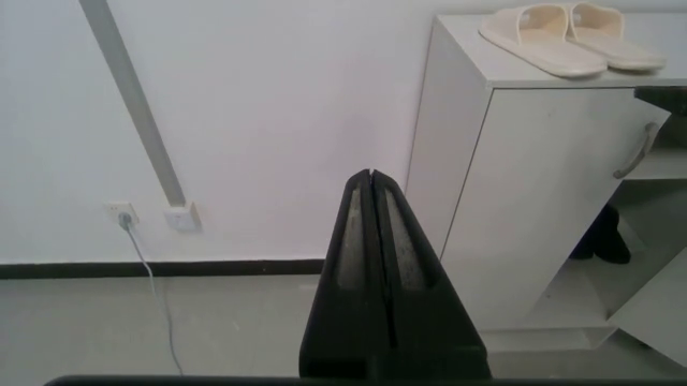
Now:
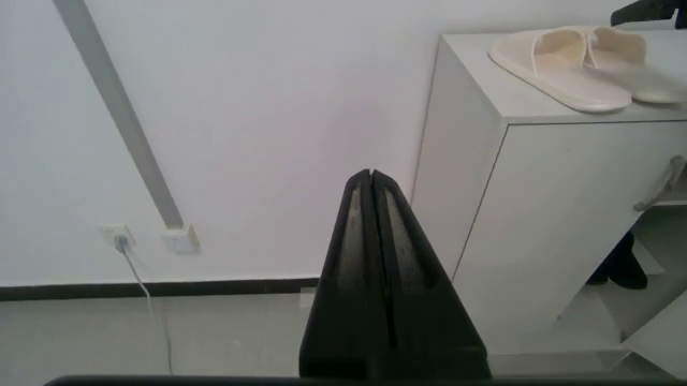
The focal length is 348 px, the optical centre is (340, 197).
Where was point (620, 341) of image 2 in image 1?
[606, 318]
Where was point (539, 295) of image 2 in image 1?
[527, 266]
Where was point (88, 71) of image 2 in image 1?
[99, 46]
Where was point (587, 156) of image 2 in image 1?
[568, 121]
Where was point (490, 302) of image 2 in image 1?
[480, 273]
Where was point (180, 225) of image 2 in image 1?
[183, 203]
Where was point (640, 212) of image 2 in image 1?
[619, 181]
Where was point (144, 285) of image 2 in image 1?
[147, 264]
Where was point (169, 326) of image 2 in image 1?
[170, 305]
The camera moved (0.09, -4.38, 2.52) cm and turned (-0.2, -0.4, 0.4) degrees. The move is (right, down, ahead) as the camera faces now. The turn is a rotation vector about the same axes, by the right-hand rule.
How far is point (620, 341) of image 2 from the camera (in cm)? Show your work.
In image 1: (606, 318)
Lens distortion: too large to triangulate
Depth ≈ 67.0 cm
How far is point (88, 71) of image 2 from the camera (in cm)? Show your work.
In image 1: (99, 46)
Lens distortion: small
With the camera's turn undone = (99, 46) rotated by (0.2, 0.4, -0.4) degrees = (101, 47)
Disparity in y = 47 - 71 = -24 px
Pixels from centre = 47 - 197 = -150 px
Depth = (focal length × move down - pixels from centre × move ahead) / disparity = (348 × (-4.38) - (-150) × 2.52) / (-24) = (-1524.24 - (-378)) / (-24) = -1146.24 / (-24) = 47.8 cm
